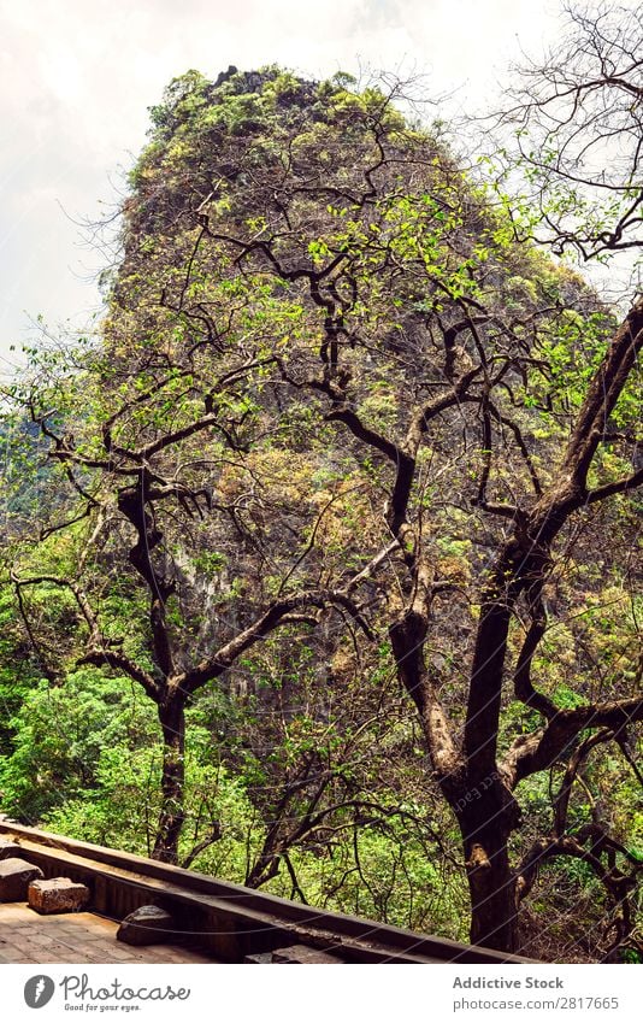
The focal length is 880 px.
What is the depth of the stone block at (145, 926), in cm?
353.1
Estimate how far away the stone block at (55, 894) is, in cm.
406.2
